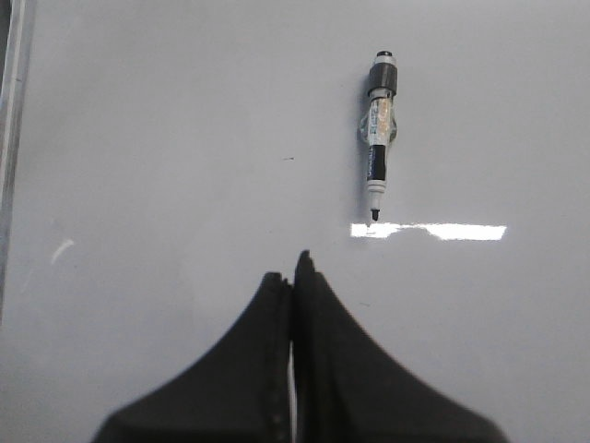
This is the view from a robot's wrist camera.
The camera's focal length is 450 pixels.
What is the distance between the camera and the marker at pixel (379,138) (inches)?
14.0 in
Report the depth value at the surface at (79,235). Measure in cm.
37.9 cm
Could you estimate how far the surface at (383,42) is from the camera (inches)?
15.6 in
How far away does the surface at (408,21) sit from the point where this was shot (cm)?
39.8 cm
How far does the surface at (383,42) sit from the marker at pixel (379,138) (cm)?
9.8 cm
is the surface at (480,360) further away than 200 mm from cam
Yes
